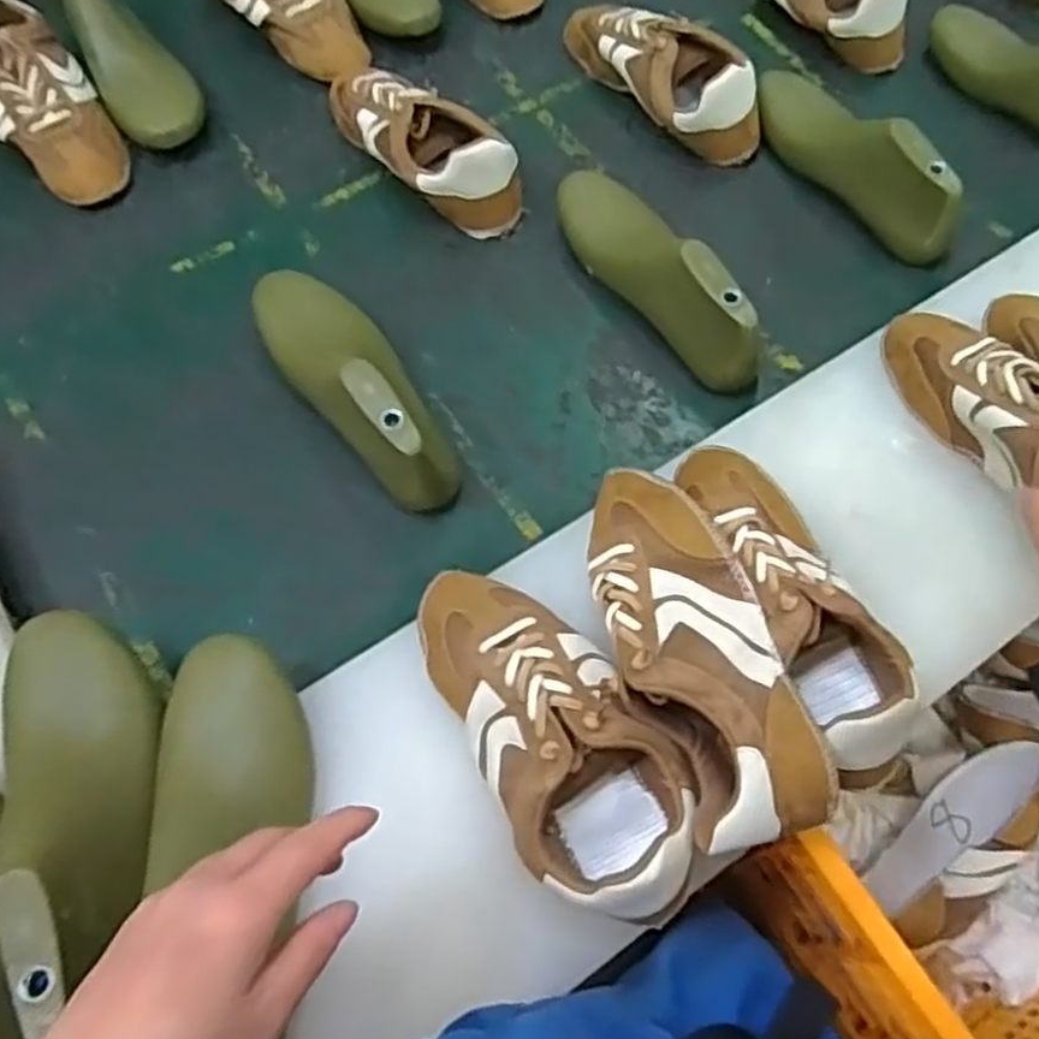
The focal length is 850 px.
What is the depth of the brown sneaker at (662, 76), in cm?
81.9
